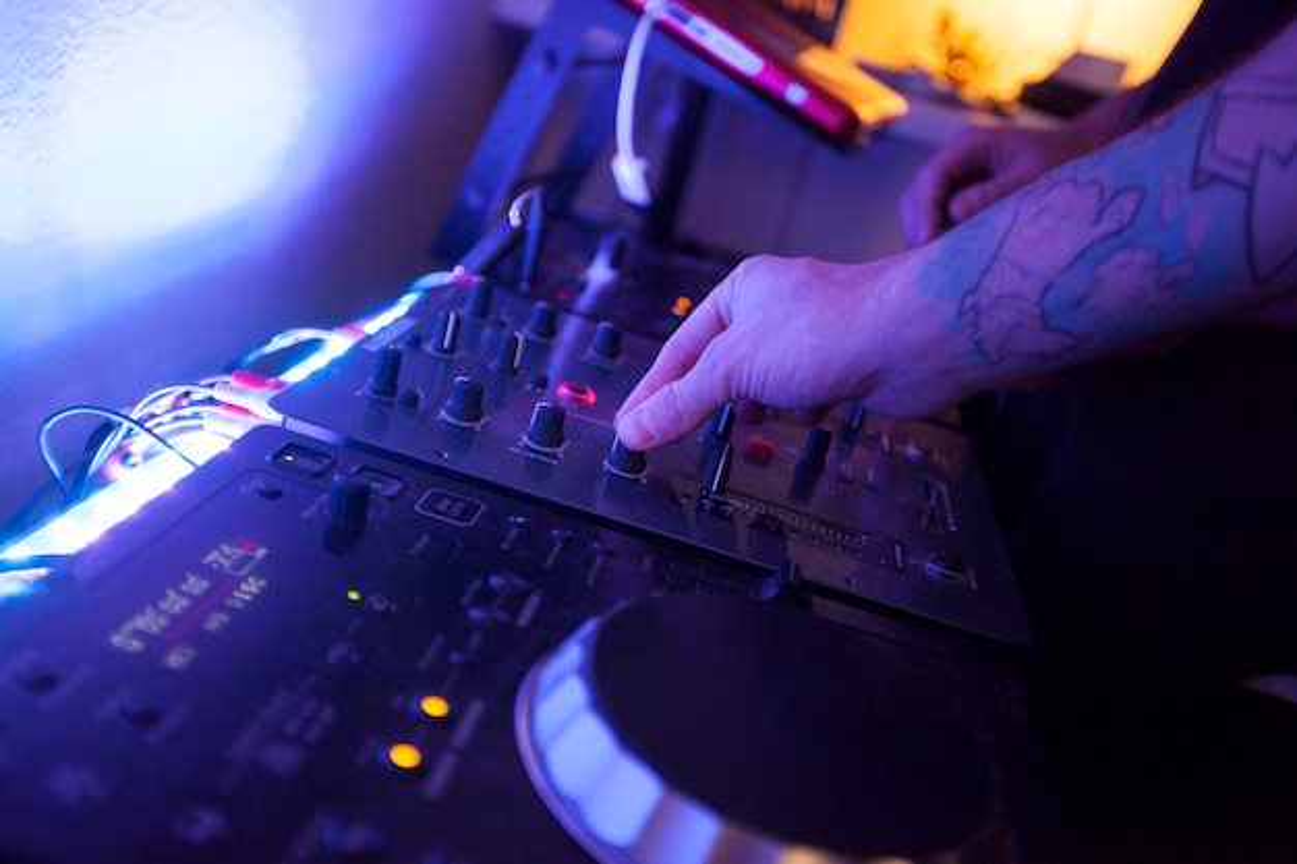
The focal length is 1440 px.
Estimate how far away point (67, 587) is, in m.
0.395
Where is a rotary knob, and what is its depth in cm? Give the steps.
Pixel: (344, 512)
Edges: (336, 552), (353, 475)
Apparent span = √((353 - 336)² + (552 - 475)²) = 79 px
True span ≈ 2.4 cm
Distance from the camera = focal length × true span / apparent span = 1440 × 2.4 / 79 = 43.7 cm
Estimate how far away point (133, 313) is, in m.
0.609
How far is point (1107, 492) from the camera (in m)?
0.624
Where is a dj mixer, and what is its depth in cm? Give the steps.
Pixel: (682, 492)
Edges: (340, 361), (1005, 560)
Apparent span = √((1005 - 340)² + (560 - 361)²) = 694 px
True span ≈ 26.3 cm
Distance from the camera = focal length × true span / apparent span = 1440 × 26.3 / 694 = 54.6 cm
